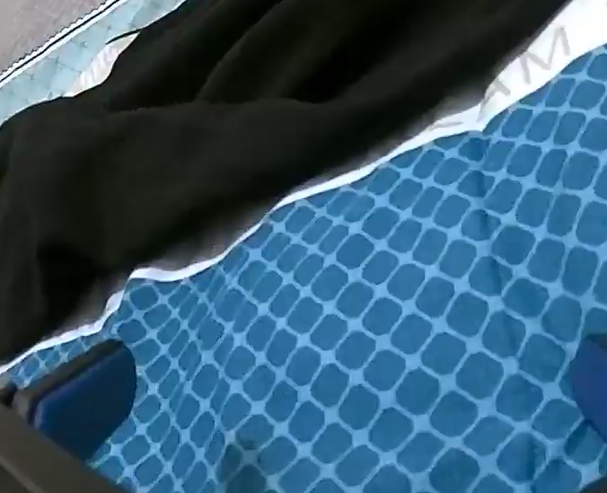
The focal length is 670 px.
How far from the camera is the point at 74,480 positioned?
70 mm

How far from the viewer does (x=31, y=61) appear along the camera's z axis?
0.53 meters

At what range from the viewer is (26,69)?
52.3 cm

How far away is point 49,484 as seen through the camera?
2.70 inches

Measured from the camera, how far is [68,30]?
19.55 inches

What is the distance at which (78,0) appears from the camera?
1.714 feet
